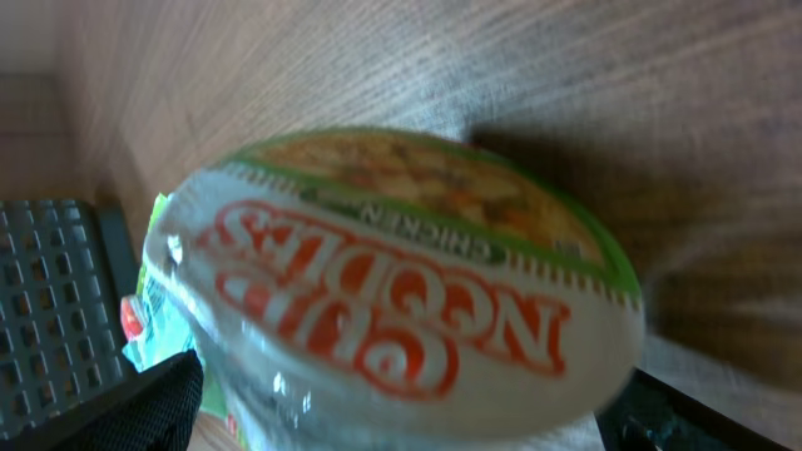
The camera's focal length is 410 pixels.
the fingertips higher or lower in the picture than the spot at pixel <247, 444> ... higher
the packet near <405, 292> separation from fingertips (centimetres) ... 3.4
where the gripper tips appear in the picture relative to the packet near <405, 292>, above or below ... below
